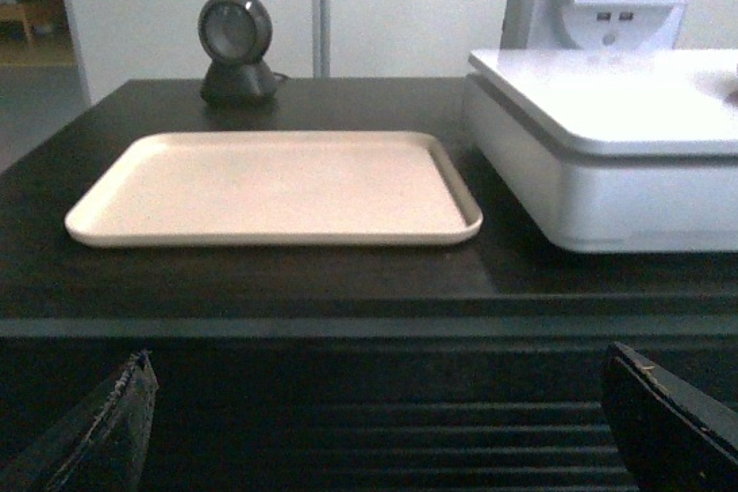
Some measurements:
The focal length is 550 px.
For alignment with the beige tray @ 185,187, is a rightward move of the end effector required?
No
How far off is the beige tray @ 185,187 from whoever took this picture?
Maybe 18.7 inches.
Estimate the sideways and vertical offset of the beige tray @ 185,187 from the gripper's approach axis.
Move the gripper 5.1 inches to the left and 4.7 inches down.
